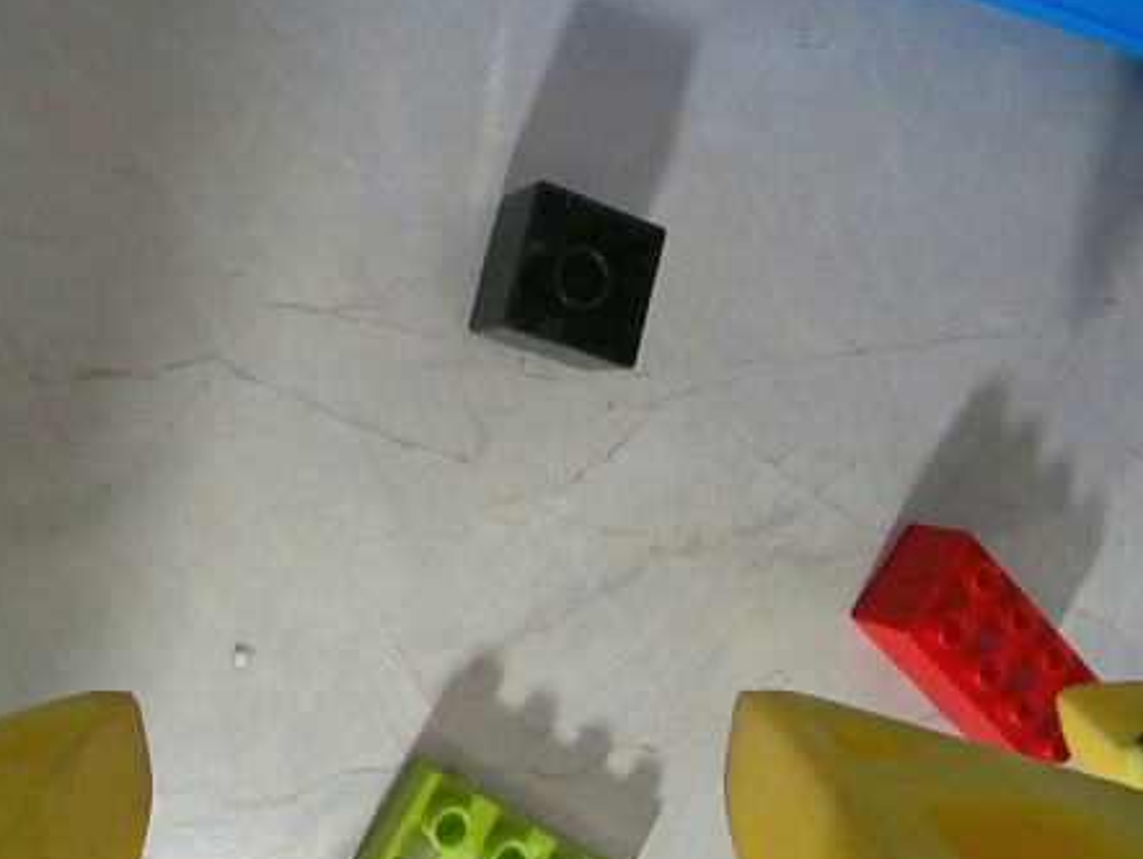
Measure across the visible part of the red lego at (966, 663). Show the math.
Physical size ≈ 3.5 cm
Edge pixels: (931, 699), (1028, 602)
Apparent size = √((1028 − 931)² + (699 − 602)²) = 137 px
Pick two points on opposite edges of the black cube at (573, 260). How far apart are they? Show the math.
Physical size ≈ 3.3 cm
Edge pixels: (546, 354), (591, 203)
Apparent size = √((591 − 546)² + (354 − 203)²) = 158 px
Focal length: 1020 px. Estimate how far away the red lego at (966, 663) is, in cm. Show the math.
Depth = focal length × physical size ÷ apparent size = 1020 × 3.5 ÷ 137 = 26.1 cm
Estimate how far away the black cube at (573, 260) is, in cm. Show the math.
Depth = focal length × physical size ÷ apparent size = 1020 × 3.3 ÷ 158 = 21.3 cm
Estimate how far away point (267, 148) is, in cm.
21.1
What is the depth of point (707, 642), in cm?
24.6
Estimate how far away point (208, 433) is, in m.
0.205
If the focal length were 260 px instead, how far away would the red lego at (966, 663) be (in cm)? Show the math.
Depth = focal length × physical size ÷ apparent size = 260 × 3.5 ÷ 137 = 6.6 cm
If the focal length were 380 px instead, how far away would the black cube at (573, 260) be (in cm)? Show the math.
Depth = focal length × physical size ÷ apparent size = 380 × 3.3 ÷ 158 = 7.9 cm
